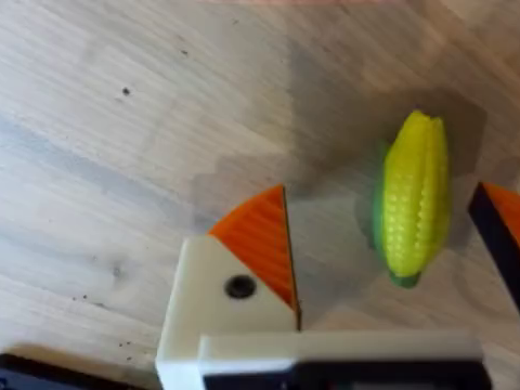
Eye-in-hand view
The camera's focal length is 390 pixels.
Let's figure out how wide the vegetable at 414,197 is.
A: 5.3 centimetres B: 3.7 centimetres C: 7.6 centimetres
B
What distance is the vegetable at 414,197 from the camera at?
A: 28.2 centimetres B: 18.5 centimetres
B
